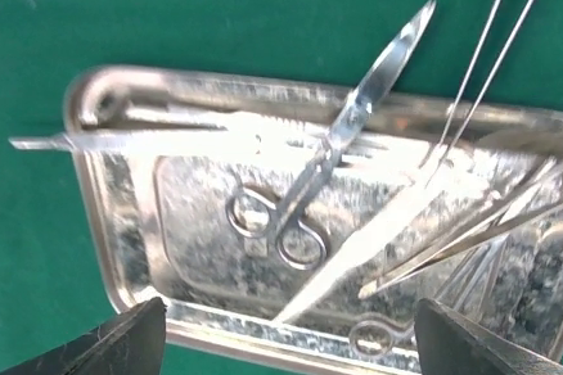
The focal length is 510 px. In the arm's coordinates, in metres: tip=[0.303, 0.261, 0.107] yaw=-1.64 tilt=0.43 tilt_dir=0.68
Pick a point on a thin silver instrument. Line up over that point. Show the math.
Thin silver instrument: at (285, 215)
Spot straight below the gripper: (354, 181)
Gap right in the image ≈ -0.033 m
Gap up in the image ≈ -0.022 m
Image right, in the arm's axes = (cos(yaw), sin(yaw)) = (cos(-1.64), sin(-1.64)) = (-0.069, -0.998)
Image up, in the arm's axes = (-sin(yaw), cos(yaw)) = (0.998, -0.069)
Move = gap right × image right + gap up × image up = -0.033 × (-0.069, -0.998) + (-0.022) × (0.998, -0.069) = (-0.020, 0.034) m
Target = tip + move = (0.303, 0.261) + (-0.020, 0.034) = (0.283, 0.295) m
Distance to move = √((-0.020)² + 0.034²) = 0.039 m
Already lined up (within 0.02 m)? 0.039 ≥ 0.02, so no
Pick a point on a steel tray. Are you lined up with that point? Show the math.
Steel tray: at (165, 240)
Spot straight below the gripper: (354, 181)
Gap right in the image ≈ -0.103 m
Gap up in the image ≈ -0.050 m
Image right, in the arm's axes = (cos(yaw), sin(yaw)) = (cos(-1.64), sin(-1.64)) = (-0.069, -0.998)
Image up, in the arm's axes = (-sin(yaw), cos(yaw)) = (0.998, -0.069)
Move = gap right × image right + gap up × image up = -0.103 × (-0.069, -0.998) + (-0.050) × (0.998, -0.069) = (-0.043, 0.106) m
Target = tip + move = (0.303, 0.261) + (-0.043, 0.106) = (0.260, 0.367) m
Distance to move = √((-0.043)² + 0.106²) = 0.114 m
Lined up (within 0.02 m)? 0.114 ≥ 0.02, so no
